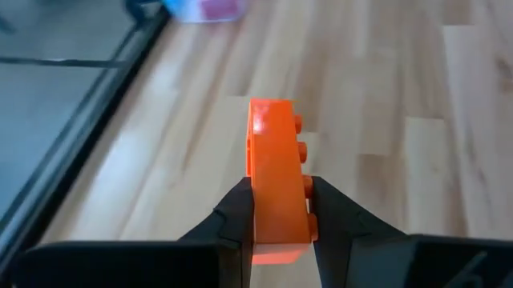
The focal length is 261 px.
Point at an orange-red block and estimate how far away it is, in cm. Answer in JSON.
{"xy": [272, 160], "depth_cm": 10.2}
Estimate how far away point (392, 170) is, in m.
0.246
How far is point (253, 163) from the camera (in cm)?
10.1
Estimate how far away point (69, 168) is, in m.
0.317
